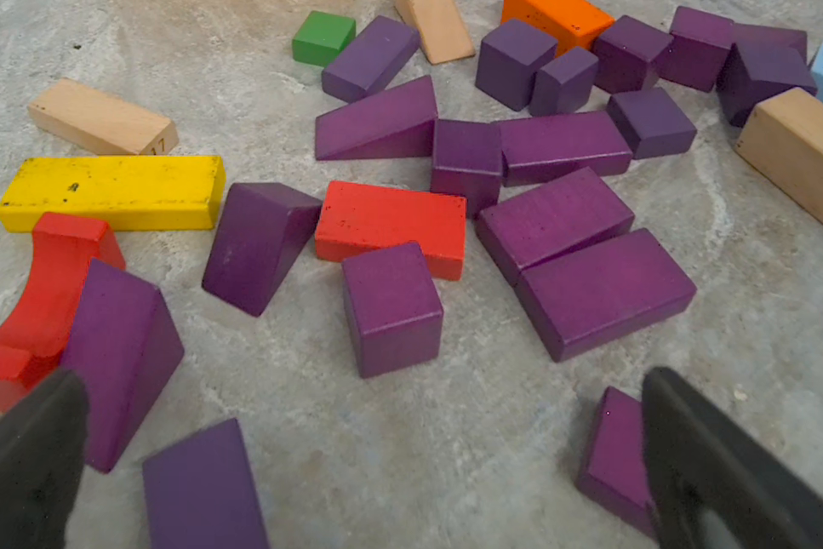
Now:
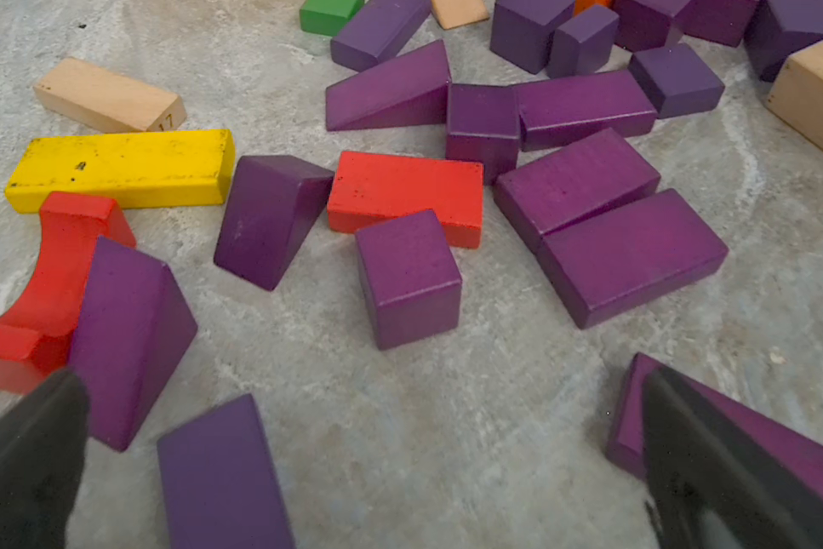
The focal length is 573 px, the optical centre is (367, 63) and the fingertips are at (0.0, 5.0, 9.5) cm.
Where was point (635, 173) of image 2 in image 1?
[610, 211]
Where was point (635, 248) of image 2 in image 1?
[608, 284]
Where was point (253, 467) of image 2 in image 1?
[237, 488]
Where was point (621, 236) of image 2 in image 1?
[596, 272]
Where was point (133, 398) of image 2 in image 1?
[119, 421]
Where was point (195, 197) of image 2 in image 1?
[185, 221]
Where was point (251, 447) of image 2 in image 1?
[235, 469]
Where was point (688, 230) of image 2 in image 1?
[659, 268]
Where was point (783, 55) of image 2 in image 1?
[751, 103]
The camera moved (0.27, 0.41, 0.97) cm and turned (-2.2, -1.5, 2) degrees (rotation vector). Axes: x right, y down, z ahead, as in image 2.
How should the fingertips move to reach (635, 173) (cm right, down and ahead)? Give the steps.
In image 1: (610, 211)
Lens distortion: small
With the camera's turn undone = (610, 211) rotated by (2.2, 1.5, -2) degrees = (630, 181)
Disparity in y = 181 - 173 = 8 px, too small to triangulate
Depth by eye ≈ 22.7 cm
Right of the camera ≈ 10.6 cm
Down from the camera ≈ 4.1 cm
From the fingertips = (right, down, depth) - fingertips = (10.6, 4.1, 22.7) - (0.0, 5.0, 9.5) = (10.6, -0.9, 13.2) cm
Would closing now pinch that exact spot? no
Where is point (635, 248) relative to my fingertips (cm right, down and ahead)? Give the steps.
In image 1: (608, 284)
Lens distortion: small
With the camera's turn undone = (608, 284) rotated by (2.2, 1.5, -2) degrees = (630, 253)
Disparity in x = 630 - 635 = -5 px, too small to triangulate
Depth by eye ≈ 20.4 cm
Right of the camera ≈ 9.6 cm
Down from the camera ≈ 6.2 cm
From the fingertips = (right, down, depth) - fingertips = (9.6, 6.2, 20.4) - (0.0, 5.0, 9.5) = (9.6, 1.2, 10.9) cm
Would closing now pinch that exact spot? no
